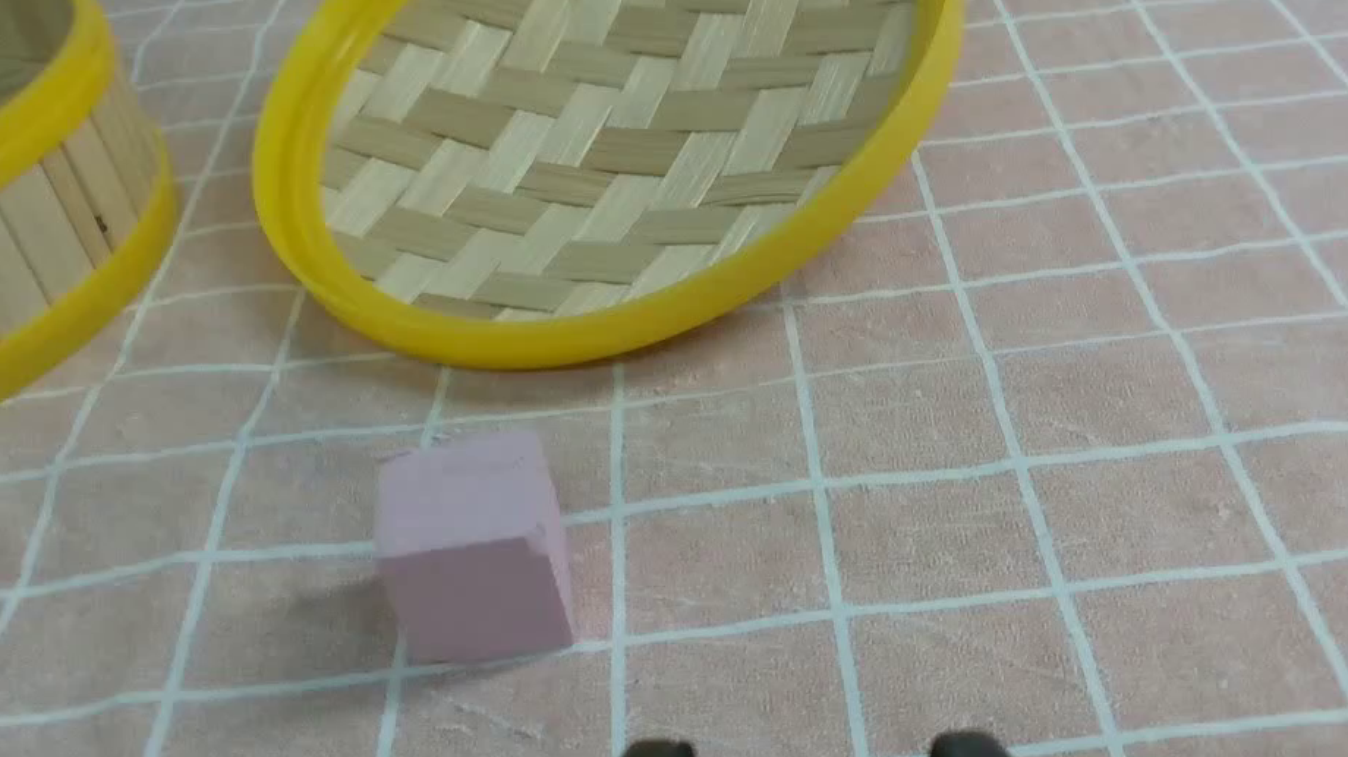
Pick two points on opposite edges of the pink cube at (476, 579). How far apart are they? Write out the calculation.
True size ≈ 4.8 cm
Edge pixels: (451, 441), (492, 660)
Apparent size = √((492 - 451)² + (660 - 441)²) = 223 px
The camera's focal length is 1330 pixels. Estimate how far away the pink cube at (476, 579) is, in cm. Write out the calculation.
Distance = focal length · true size / apparent size = 1330 · 4.8 / 223 = 28.6 cm
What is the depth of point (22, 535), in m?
0.334
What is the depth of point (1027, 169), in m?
0.417
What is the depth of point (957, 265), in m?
0.382
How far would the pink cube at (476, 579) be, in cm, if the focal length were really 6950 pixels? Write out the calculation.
Distance = focal length · true size / apparent size = 6950 · 4.8 / 223 = 149.6 cm
